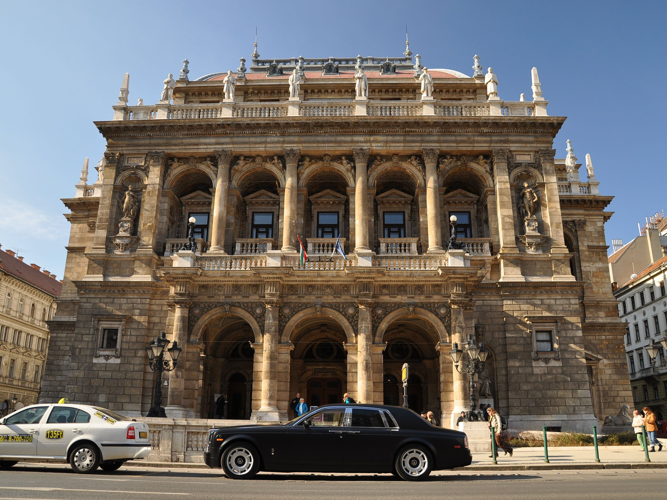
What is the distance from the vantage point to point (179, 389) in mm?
26555

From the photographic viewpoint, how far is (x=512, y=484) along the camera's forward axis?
11.9m

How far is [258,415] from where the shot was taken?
2544 cm

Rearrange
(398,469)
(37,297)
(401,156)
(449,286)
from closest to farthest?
1. (398,469)
2. (449,286)
3. (401,156)
4. (37,297)

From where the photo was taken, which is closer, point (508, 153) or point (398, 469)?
point (398, 469)

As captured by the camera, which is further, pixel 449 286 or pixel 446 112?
pixel 446 112

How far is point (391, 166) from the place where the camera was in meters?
32.1

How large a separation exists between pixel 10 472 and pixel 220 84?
2994 cm

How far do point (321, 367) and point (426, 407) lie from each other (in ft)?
20.5

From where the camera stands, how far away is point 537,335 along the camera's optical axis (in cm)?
2892

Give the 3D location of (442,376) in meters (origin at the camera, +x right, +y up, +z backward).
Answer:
(5.06, -5.90, -26.64)

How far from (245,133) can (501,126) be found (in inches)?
565

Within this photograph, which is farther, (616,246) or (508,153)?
(616,246)

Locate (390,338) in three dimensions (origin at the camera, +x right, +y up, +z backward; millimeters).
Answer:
(3292, -5104, -32771)

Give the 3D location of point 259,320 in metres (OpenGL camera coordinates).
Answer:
(-3.59, -3.42, -27.59)

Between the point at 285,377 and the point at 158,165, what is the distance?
559 inches

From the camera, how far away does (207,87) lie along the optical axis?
1498 inches

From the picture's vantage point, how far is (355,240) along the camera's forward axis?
3008 cm

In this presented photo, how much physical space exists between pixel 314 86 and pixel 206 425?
26.2 metres

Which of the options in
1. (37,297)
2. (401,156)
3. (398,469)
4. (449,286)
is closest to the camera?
(398,469)

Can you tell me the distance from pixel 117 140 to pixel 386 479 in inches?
1050

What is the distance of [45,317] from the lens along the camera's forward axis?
62481 millimetres

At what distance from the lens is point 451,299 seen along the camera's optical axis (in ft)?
88.6
